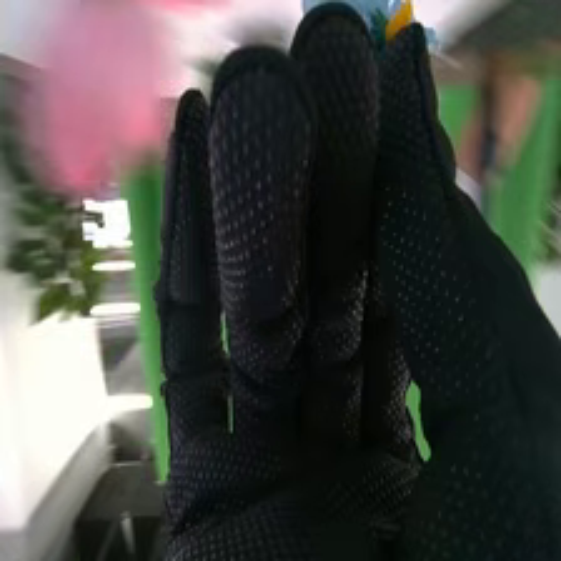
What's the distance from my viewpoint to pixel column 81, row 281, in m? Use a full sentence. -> Pixel column 81, row 281 has a depth from the camera of 2.540 m.
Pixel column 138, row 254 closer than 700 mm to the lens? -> no
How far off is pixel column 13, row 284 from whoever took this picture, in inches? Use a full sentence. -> Looking through the camera, pixel column 13, row 284 is about 80.6 in away.
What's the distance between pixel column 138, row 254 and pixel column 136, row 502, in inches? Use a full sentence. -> Pixel column 136, row 502 lies at a distance from pixel column 138, row 254 of about 60.8 in.
